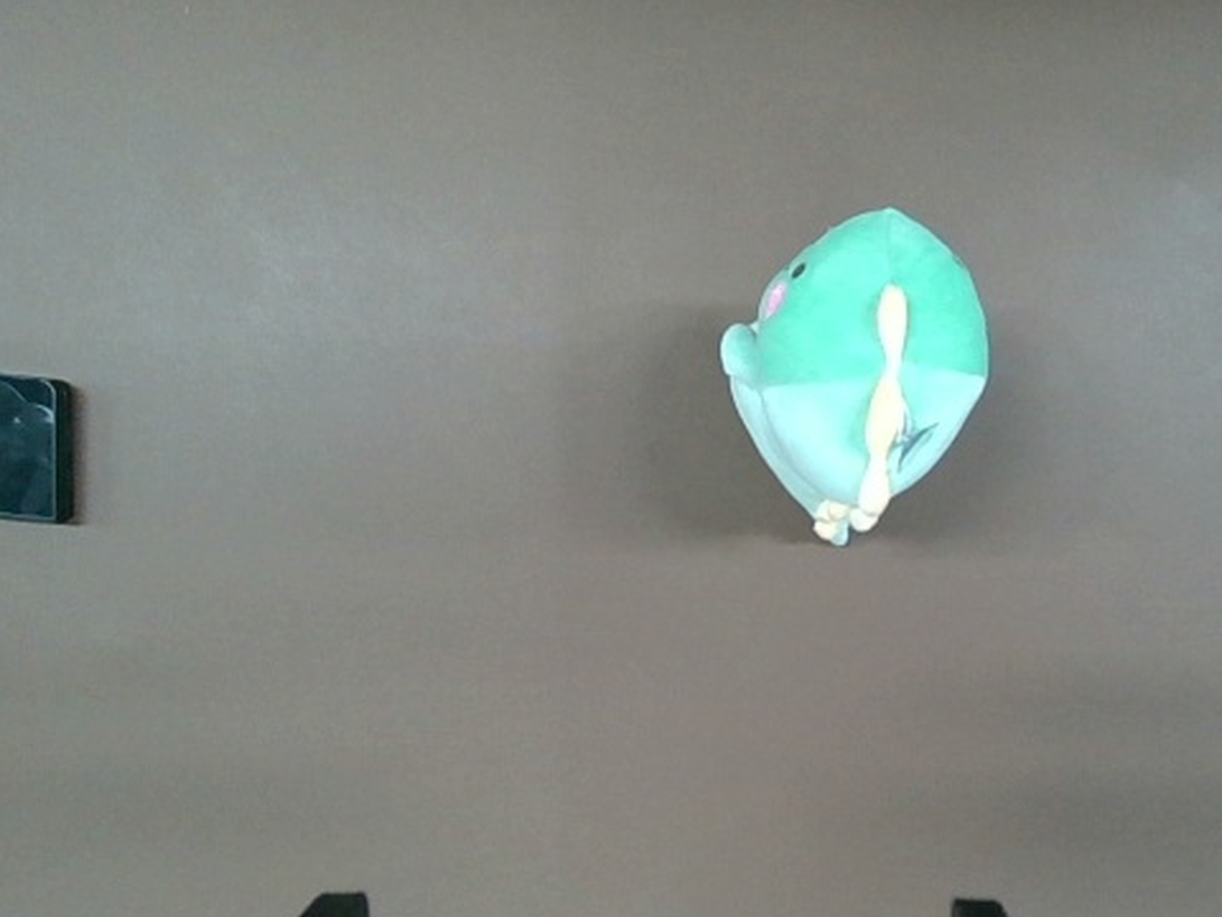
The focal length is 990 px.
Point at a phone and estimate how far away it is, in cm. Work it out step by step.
Position in the image: (3, 447)
Edge pixels: (3, 375), (3, 518)
Size in the image = 518 - 375 = 143 px
Actual size ≈ 8.3 cm
Distance from the camera = focal length * actual size / size in the image = 990 * 8.3 / 143 = 57.5 cm
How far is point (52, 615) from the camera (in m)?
0.600
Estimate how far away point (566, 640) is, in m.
0.604
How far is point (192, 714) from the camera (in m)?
0.609
